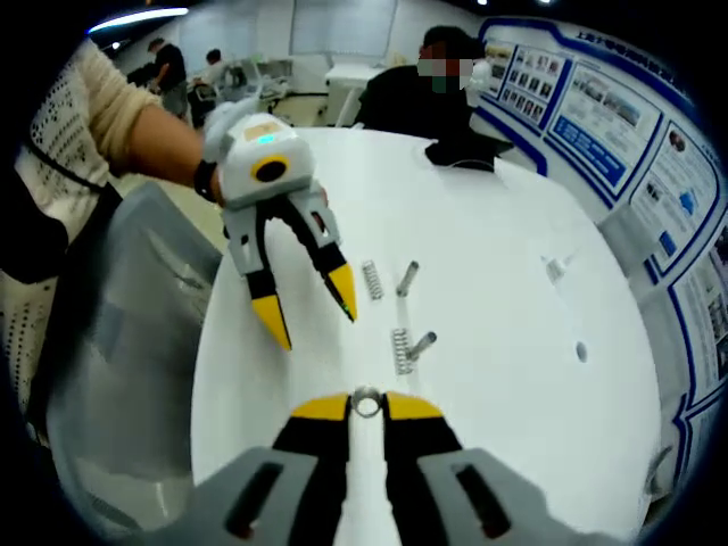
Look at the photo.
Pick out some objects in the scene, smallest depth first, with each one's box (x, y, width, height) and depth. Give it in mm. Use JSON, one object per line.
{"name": "metal spring", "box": [391, 329, 22, 46], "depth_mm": 273}
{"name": "metal spring", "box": [362, 260, 21, 40], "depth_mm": 306}
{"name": "white desk", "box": [191, 129, 469, 416], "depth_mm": 325}

